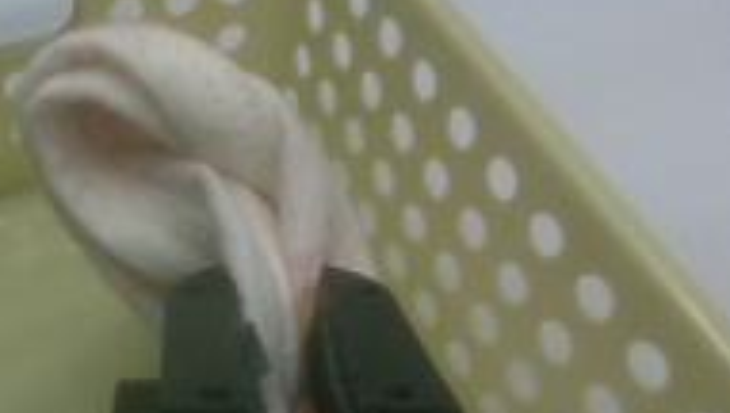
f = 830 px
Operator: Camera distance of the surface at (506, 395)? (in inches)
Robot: 7.4 in.
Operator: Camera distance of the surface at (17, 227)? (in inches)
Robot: 8.7 in.
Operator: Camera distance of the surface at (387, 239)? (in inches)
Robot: 8.5 in.
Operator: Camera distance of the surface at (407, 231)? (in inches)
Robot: 8.2 in.
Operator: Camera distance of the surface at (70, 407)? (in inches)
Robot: 7.5 in.
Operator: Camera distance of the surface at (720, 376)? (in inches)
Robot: 5.6 in.
